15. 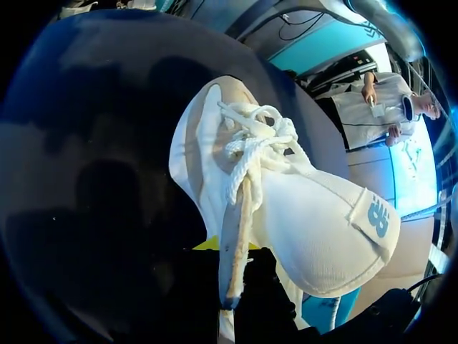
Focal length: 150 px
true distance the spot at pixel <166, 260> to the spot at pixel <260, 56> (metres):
0.448
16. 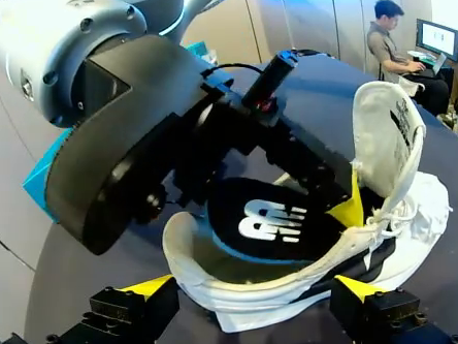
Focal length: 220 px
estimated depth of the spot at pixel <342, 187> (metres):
0.102
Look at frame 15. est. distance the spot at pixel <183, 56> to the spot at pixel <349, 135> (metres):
1.022
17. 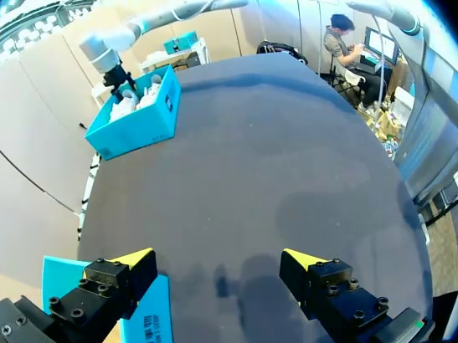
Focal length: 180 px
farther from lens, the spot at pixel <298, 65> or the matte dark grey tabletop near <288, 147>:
spot at pixel <298, 65>
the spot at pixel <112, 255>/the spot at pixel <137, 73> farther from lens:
spot at pixel <137, 73>
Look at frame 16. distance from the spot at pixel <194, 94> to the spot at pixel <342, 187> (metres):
0.086
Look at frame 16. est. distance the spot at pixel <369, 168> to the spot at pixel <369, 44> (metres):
1.944
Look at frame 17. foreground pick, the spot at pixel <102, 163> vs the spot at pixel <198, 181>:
spot at pixel <198, 181>
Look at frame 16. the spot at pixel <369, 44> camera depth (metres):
1.337
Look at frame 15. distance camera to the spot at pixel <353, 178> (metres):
1.394
